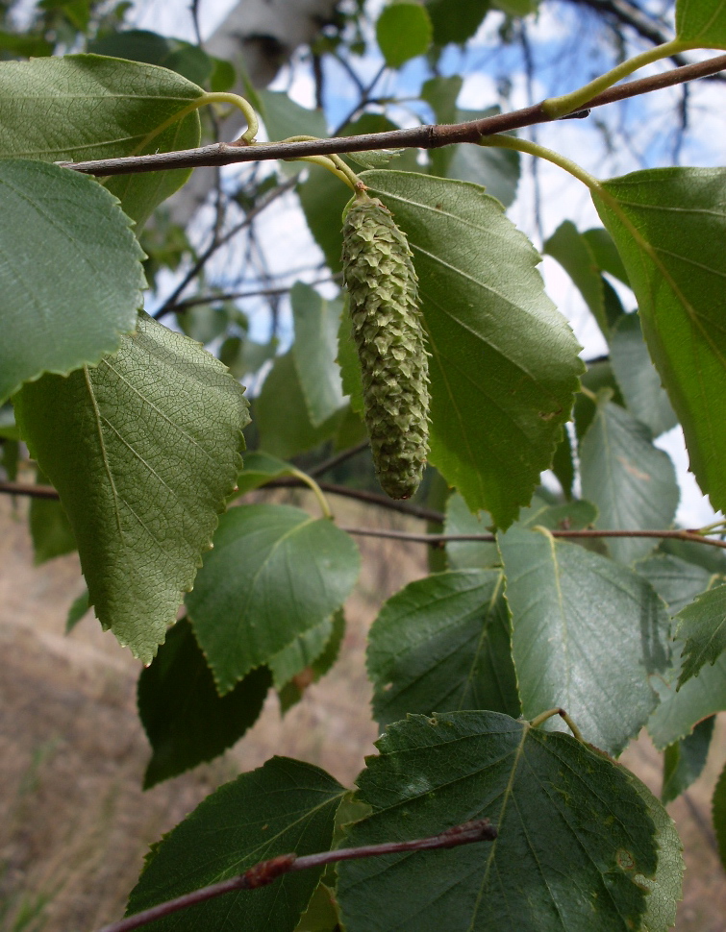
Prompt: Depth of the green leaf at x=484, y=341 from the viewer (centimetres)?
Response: Estimated at 11.5 cm.

